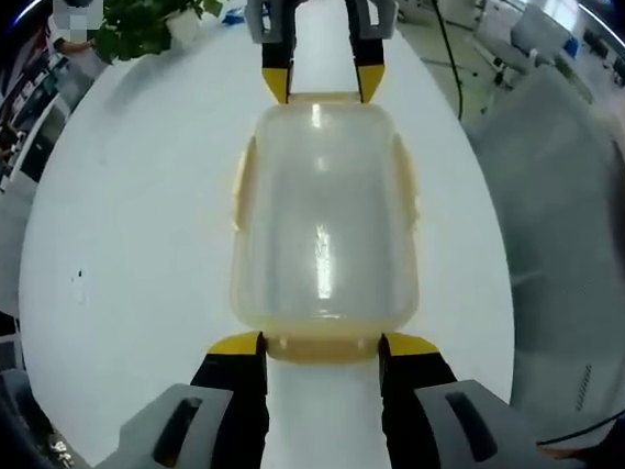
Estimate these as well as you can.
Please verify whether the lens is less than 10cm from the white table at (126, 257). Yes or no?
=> no
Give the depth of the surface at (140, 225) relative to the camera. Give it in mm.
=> 239mm.
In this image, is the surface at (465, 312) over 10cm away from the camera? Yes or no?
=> yes
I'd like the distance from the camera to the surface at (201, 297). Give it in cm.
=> 20.8cm from the camera.
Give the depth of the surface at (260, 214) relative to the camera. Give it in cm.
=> I'd say 18.8cm.
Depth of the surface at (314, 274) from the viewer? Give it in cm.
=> 17.3cm, roughly.
